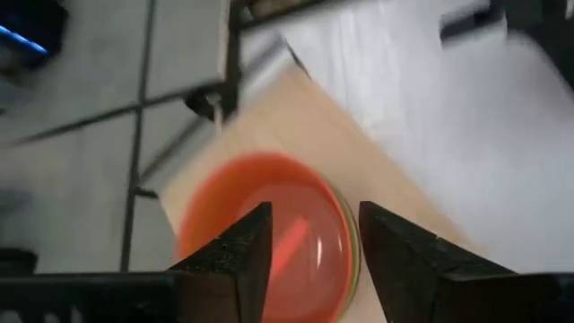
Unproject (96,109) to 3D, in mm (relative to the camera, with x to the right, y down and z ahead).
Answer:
(-1453, -412, 2164)

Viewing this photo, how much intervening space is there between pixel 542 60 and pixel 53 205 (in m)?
2.705

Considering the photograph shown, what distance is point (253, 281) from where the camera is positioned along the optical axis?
0.073m

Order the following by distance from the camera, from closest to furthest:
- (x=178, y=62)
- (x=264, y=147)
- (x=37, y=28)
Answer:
(x=264, y=147), (x=178, y=62), (x=37, y=28)

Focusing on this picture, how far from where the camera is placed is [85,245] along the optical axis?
6.006 ft

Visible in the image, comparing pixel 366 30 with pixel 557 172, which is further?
pixel 366 30

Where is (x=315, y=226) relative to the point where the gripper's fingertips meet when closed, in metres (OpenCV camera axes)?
(0.008, 0.024, 0.091)

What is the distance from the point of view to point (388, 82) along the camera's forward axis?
38.4 centimetres

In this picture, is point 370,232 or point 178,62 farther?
point 178,62

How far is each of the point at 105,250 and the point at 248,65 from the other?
176.5 cm

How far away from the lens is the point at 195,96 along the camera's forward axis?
512 millimetres

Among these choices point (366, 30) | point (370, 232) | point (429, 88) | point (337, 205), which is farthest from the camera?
point (366, 30)

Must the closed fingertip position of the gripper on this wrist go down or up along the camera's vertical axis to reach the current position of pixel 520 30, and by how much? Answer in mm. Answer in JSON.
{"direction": "up", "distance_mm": 120}

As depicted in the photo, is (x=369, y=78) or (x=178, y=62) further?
(x=178, y=62)

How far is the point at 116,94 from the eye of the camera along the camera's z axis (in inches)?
82.39

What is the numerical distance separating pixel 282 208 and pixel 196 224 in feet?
0.204

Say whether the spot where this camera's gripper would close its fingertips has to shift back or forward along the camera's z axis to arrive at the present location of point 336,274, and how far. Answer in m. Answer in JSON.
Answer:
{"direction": "forward", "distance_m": 0.074}

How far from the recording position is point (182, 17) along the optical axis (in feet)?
6.486

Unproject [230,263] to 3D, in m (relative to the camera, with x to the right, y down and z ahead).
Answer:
(-0.012, 0.021, 0.062)

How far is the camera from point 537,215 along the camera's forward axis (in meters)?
0.285

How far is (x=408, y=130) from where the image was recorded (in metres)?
0.359

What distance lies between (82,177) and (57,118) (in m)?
0.727

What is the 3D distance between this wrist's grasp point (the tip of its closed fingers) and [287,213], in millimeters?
105

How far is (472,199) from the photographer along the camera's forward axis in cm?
31.2

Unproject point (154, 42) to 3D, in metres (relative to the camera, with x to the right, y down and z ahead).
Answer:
(-0.958, -0.861, 2.048)

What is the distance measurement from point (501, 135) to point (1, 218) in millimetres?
3311

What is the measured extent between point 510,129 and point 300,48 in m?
0.306
